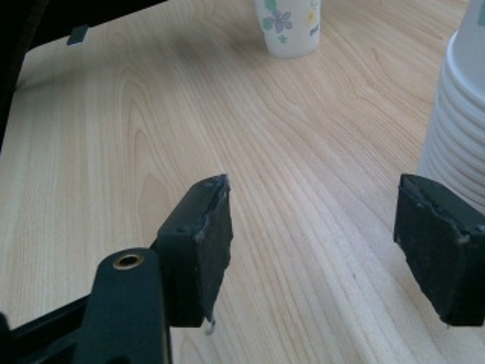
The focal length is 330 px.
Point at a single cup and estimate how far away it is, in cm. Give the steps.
Position in the image: (288, 28)
Edges: (261, 28), (319, 28)
Apparent size = 319 - 261 = 58 px
Physical size ≈ 5.4 cm
Distance = focal length * physical size / apparent size = 330 * 5.4 / 58 = 30.7 cm
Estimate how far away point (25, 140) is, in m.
0.306
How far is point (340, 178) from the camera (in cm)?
22.1
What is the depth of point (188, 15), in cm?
41.7
